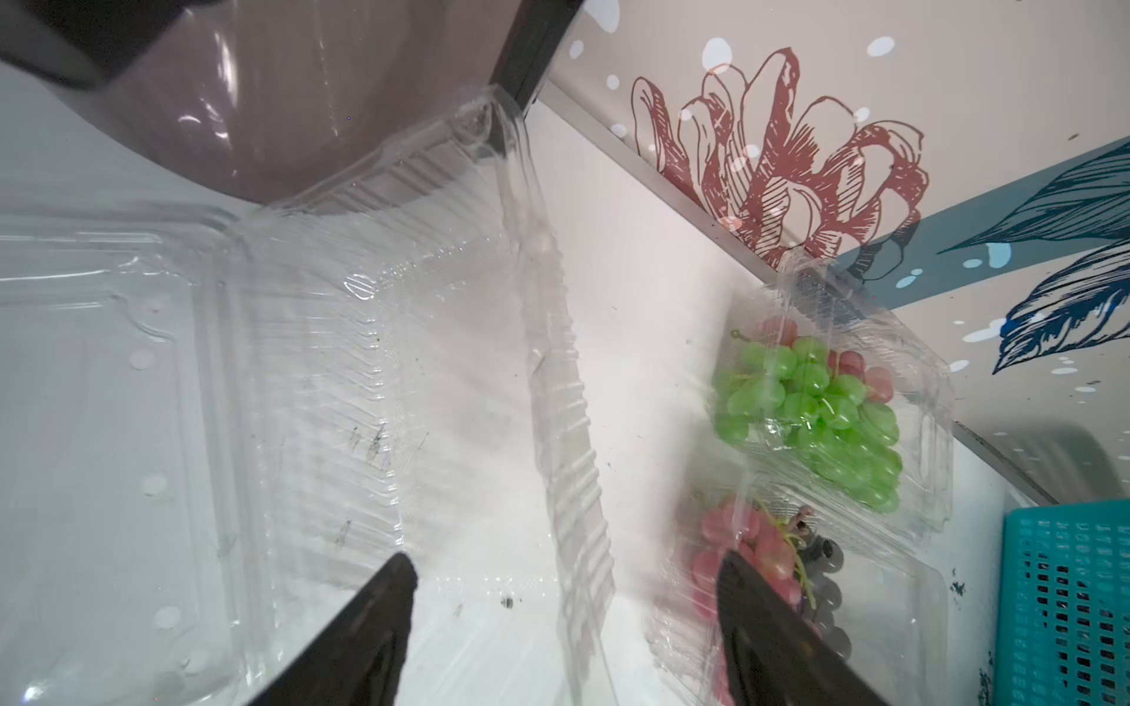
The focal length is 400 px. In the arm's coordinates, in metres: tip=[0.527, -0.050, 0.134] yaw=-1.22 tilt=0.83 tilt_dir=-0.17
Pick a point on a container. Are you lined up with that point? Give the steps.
Container: pixel (292, 395)
Spot straight below the gripper: (451, 504)
Offset right in the picture ≈ -0.071 m
Offset up in the picture ≈ 0.046 m
Picture right, in the arm's axes = (cos(yaw), sin(yaw)) = (cos(-1.22), sin(-1.22)) = (0.344, -0.939)
Picture up, in the arm's axes = (-sin(yaw), cos(yaw)) = (0.939, 0.344)
Move = offset right × picture right + offset up × picture up = -0.071 × (0.344, -0.939) + 0.046 × (0.939, 0.344) = (0.019, 0.082) m
Target = tip + move = (0.527, -0.050) + (0.019, 0.082) = (0.546, 0.032) m
Length of the move = √(0.019² + 0.082²) = 0.084 m
Lined up (within 0.02 m)? 0.084 ≥ 0.02, so no
